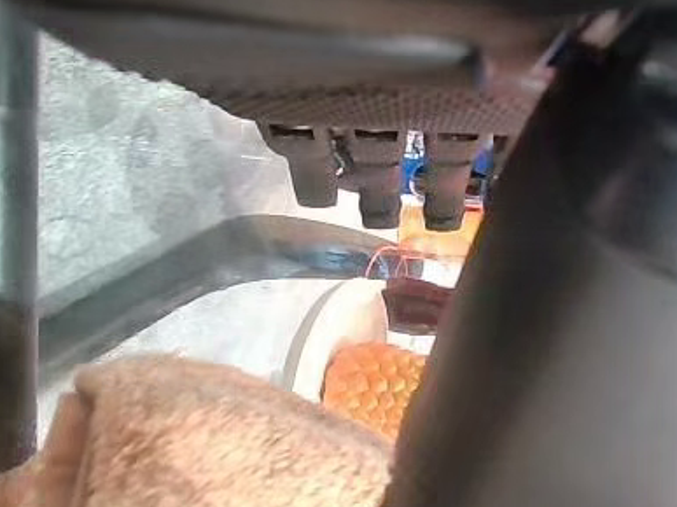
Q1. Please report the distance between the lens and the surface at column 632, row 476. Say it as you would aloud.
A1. six centimetres

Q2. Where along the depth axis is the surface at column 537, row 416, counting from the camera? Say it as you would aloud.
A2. seven centimetres

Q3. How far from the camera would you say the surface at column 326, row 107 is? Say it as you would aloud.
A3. nine centimetres

